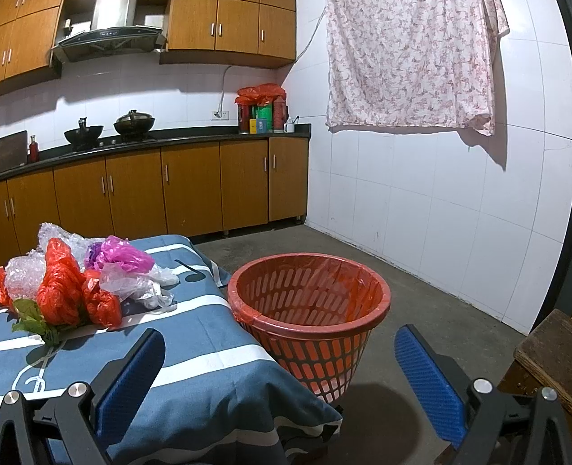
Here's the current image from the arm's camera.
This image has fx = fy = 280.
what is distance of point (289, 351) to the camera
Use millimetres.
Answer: 374 millimetres
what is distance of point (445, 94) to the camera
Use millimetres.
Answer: 1113 millimetres
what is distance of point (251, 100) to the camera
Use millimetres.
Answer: 2214 millimetres
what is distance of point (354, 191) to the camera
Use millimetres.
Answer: 1866 millimetres
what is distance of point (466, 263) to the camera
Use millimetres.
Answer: 1216 millimetres
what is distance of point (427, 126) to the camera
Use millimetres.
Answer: 1280 millimetres
